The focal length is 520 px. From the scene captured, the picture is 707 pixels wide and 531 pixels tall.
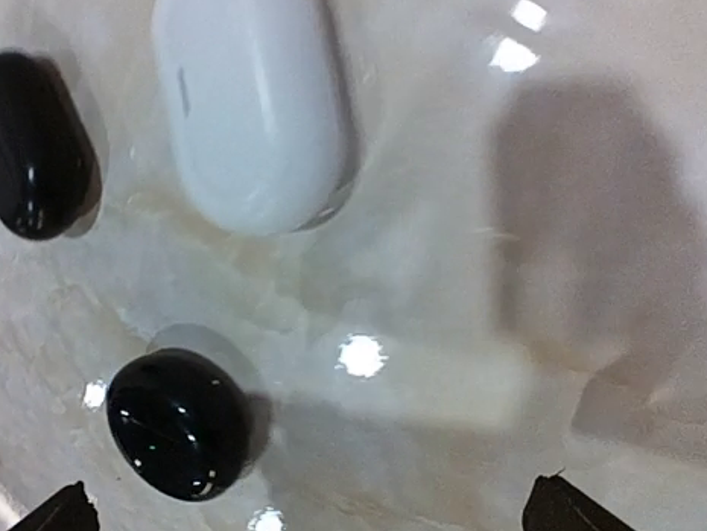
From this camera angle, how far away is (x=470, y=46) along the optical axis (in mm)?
100

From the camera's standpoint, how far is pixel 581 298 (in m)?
0.106

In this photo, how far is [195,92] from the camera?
3.91 inches

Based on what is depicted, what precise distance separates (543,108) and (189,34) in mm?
75

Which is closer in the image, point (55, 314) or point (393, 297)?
point (393, 297)

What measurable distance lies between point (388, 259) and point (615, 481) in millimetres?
82

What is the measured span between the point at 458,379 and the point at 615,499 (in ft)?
0.182

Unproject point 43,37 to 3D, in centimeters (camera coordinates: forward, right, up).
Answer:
(14.0, -10.2, 7.6)

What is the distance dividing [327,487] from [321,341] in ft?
0.161

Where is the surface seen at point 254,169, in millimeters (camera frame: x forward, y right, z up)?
(100, -19, 19)

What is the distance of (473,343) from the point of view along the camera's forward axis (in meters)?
0.118

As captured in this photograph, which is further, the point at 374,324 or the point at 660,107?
the point at 374,324

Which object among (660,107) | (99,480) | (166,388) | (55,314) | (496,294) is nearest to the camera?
(660,107)

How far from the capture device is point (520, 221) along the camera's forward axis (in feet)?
0.349

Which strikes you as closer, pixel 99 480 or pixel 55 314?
pixel 55 314

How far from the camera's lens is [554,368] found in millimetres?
113

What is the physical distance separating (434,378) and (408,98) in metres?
0.066

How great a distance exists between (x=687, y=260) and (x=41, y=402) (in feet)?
0.784

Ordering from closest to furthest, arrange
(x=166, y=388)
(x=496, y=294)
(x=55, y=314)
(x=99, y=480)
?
1. (x=496, y=294)
2. (x=166, y=388)
3. (x=55, y=314)
4. (x=99, y=480)

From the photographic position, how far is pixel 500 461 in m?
0.124

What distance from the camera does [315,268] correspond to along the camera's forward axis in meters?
0.127

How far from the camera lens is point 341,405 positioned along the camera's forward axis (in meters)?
0.136

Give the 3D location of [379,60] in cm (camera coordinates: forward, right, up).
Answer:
(10.7, 0.6, 4.5)
